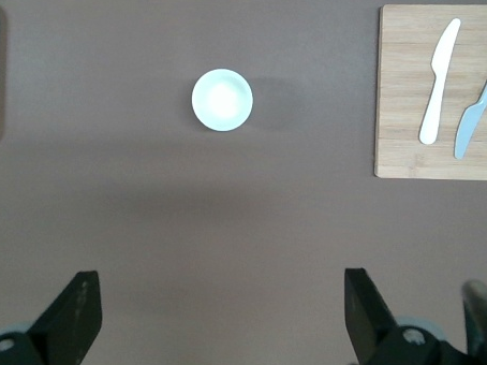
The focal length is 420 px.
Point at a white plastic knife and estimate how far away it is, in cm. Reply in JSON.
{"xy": [445, 46], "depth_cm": 55.9}
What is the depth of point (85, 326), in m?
0.136
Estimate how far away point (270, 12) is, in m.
0.587
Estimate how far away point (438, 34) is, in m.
0.560
